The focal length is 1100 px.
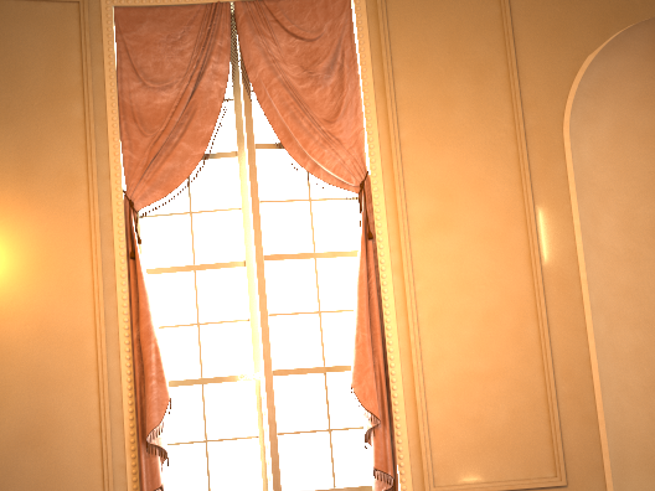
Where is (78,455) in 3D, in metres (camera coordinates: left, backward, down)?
(1.24, -5.44, 1.05)

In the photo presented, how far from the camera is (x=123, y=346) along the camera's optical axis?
562 cm

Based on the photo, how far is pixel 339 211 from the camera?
603 cm

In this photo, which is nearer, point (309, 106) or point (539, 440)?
point (539, 440)

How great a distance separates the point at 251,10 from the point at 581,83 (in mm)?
1843

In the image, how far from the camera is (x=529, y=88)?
5635 mm

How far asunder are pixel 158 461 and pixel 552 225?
229 centimetres

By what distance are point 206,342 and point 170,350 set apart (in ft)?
0.65

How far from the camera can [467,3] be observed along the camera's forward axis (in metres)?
5.85

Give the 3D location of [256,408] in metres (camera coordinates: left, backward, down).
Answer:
(0.38, -5.82, 0.87)

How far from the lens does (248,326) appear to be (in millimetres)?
5921

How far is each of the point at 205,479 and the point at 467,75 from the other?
2522 millimetres

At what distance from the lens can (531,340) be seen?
541 cm

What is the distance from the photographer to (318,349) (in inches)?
229

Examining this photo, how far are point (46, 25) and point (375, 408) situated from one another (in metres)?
2.67

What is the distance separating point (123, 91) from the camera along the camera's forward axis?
19.5ft

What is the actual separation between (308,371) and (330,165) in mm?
1093

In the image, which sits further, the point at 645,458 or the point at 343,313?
the point at 343,313

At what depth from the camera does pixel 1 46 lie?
229 inches

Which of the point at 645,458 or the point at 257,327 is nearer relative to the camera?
the point at 645,458

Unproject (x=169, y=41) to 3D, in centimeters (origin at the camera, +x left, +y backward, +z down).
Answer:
(86, -601, -110)
